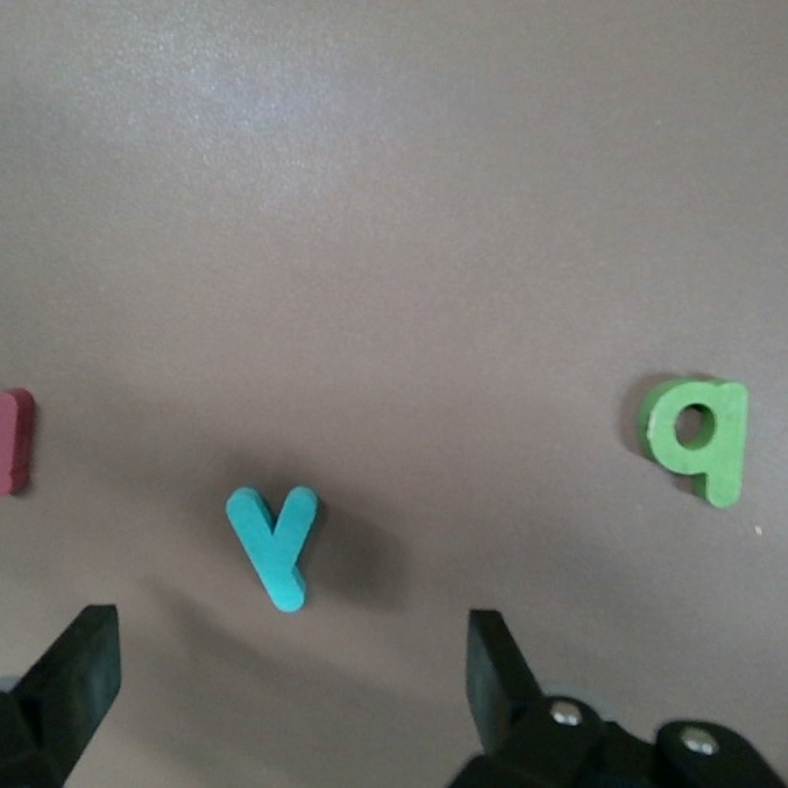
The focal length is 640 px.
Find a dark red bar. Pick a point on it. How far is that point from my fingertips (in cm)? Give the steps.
Where the fingertips would meet: at (298, 627), depth ≈ 16.4 cm
Dark red bar: at (9, 440), depth ≈ 16.6 cm
Ahead = object depth - fingertip depth = 16.6 - 16.4 = 0.2 cm
Right of the fingertips ≈ -7.6 cm
Down from the fingertips ≈ -4.8 cm
Distance = √(ahead² + right² + down²) = √(0.2² + (-7.6)² + (-4.8)²) = 9.0 cm
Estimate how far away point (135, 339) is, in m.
0.17
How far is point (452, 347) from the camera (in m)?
0.17
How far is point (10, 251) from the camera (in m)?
0.17
